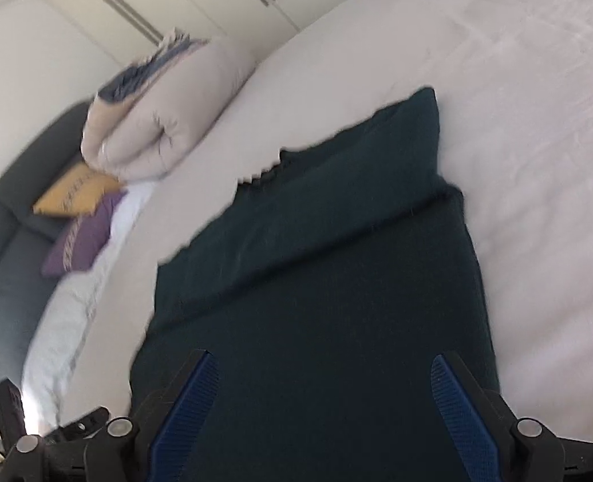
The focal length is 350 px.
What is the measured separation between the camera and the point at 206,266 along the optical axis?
485 mm

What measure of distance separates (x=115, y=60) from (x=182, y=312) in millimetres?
2934

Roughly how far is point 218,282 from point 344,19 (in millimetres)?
998

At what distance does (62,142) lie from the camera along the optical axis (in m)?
1.727

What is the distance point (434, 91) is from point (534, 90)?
13.5cm

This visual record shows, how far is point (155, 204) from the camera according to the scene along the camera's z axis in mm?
1137

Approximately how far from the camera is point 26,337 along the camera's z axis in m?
1.244

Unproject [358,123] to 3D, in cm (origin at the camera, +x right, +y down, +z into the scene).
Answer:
(7.7, -15.1, 42.8)

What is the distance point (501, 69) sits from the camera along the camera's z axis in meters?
0.316

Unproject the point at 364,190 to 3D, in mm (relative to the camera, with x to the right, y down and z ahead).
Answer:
(64, -48, 327)

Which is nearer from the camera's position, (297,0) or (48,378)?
(48,378)

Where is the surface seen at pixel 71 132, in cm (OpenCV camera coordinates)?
(-140.0, -68.7, 178.3)

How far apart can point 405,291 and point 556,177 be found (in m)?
0.144

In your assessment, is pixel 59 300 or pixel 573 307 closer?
pixel 573 307

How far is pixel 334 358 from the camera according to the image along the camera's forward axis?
24.8 centimetres

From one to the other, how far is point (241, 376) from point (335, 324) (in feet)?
0.347

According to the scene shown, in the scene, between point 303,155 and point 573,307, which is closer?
point 573,307

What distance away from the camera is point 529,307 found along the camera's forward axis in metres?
0.171

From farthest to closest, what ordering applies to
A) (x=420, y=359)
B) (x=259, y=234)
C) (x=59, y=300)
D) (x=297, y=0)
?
(x=297, y=0) > (x=59, y=300) > (x=259, y=234) > (x=420, y=359)

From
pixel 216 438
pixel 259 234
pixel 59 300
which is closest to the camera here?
pixel 216 438

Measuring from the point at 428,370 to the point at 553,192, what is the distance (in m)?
0.153

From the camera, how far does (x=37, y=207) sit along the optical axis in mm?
1487

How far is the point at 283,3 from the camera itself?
2007 millimetres
